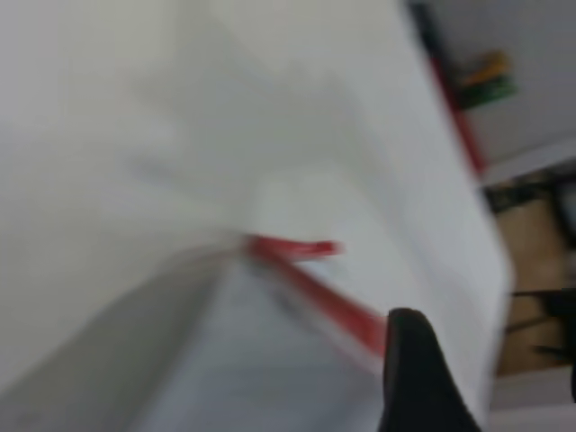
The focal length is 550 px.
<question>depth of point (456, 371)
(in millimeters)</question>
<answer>Looks like 552 mm.</answer>
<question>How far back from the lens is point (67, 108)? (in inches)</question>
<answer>It's roughly 11.0 in from the lens.</answer>
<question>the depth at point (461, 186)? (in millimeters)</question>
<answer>Its depth is about 732 mm.</answer>
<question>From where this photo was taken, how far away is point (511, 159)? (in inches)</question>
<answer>63.7 in.</answer>
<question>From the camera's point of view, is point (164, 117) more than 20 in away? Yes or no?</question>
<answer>No.</answer>
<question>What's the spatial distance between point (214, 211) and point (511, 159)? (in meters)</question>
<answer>Best guess: 1.459 m.</answer>
